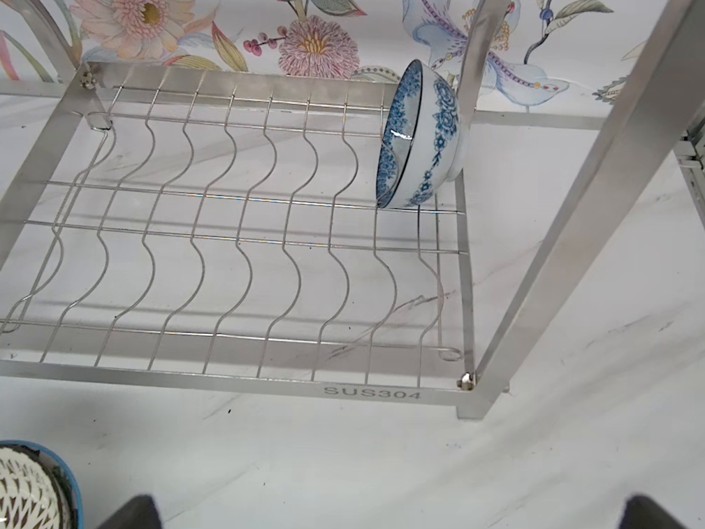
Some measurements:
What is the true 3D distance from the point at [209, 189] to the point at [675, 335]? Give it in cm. About 44.6cm.
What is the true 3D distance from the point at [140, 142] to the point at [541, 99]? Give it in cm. About 45.7cm.
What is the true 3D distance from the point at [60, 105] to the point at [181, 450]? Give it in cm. About 30.8cm.
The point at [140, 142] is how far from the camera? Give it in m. About 0.504m.
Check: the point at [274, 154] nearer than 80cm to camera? Yes.
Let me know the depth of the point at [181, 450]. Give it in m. About 0.356m.
